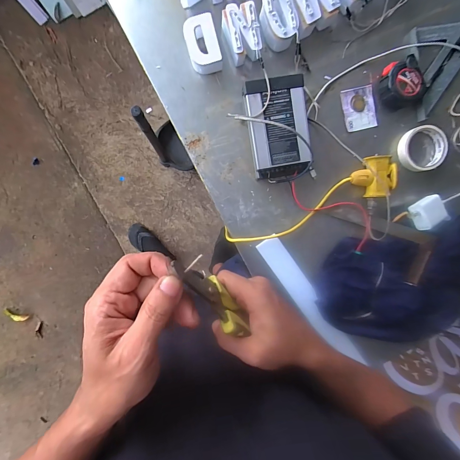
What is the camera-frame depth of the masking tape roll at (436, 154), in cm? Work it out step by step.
Edge pixels: (396, 148), (448, 148)
True size across the view ≈ 10.9 cm
Size in pixels = 448 - 396 = 52 px
Focal length ≈ 280 px
Distance = focal length × true size / size in pixels = 280 × 10.9 / 52 = 58.7 cm
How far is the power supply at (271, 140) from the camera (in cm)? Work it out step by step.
Edge pixels: (272, 77), (283, 178)
True size across the view ≈ 19.8 cm
Size in pixels = √((283 - 272)² + (178 - 77)²) = 102 px
Distance = focal length × true size / size in pixels = 280 × 19.8 / 102 = 54.4 cm
